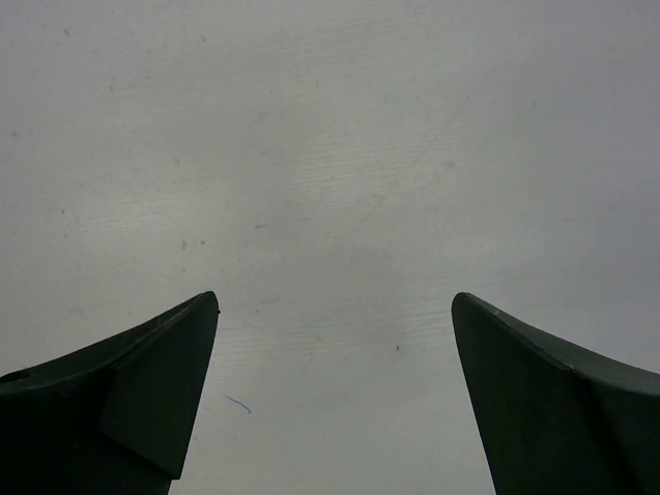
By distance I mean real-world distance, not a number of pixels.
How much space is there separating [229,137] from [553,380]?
0.944ft

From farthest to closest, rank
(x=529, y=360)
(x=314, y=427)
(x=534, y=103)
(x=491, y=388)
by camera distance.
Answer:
(x=314, y=427) → (x=534, y=103) → (x=491, y=388) → (x=529, y=360)

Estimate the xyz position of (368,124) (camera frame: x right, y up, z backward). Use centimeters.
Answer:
(2.9, 9.3, -30.9)

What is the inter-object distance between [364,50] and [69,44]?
228 millimetres

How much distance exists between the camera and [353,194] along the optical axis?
313 mm

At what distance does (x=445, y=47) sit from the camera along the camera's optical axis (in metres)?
0.30

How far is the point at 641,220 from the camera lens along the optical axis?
302mm

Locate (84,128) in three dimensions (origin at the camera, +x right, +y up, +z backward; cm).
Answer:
(-19.2, 9.3, -32.1)

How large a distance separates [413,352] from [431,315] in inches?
1.28

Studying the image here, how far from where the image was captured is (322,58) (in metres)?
0.31

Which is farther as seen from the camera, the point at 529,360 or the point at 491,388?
the point at 491,388

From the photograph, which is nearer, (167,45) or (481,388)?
(481,388)

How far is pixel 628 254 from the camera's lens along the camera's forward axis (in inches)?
11.96

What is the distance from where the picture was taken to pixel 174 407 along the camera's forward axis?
11.1 cm

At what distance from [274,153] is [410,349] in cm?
18.5

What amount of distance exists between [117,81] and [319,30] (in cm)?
16.1

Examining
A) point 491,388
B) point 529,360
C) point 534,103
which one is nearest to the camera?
point 529,360

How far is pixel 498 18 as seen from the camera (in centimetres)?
29.9

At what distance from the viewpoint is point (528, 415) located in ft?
0.29

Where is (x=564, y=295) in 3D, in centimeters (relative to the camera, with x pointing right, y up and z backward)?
(18.1, -3.7, -30.8)

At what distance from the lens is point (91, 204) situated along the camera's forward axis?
1.064ft

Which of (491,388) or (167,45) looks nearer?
(491,388)

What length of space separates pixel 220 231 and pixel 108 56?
6.30 inches
